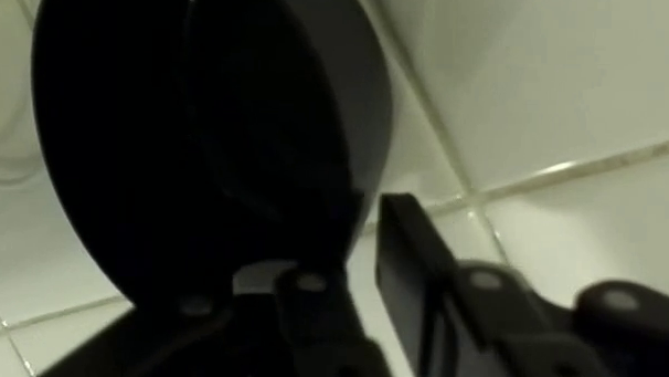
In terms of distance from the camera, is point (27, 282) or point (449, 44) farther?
point (27, 282)

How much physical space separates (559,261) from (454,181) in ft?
0.093

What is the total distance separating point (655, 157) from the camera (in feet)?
0.563

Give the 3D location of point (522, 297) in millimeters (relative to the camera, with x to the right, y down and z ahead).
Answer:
(26, 15, 122)

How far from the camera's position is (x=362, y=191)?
0.158 m

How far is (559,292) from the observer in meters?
0.126

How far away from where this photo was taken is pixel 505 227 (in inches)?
7.64

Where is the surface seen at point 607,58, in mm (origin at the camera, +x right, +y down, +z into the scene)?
(52, -26, 166)

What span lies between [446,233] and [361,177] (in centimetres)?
5.0

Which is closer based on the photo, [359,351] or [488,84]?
[359,351]

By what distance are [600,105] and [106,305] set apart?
7.40 inches

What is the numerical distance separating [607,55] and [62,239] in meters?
0.195

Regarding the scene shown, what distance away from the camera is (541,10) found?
167 millimetres

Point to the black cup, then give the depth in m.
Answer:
(194, 93), 0.198 m

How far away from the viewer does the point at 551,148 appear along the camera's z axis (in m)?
0.180

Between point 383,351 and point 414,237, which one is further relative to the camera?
point 414,237

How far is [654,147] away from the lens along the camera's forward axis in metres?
0.171

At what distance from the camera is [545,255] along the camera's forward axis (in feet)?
0.631
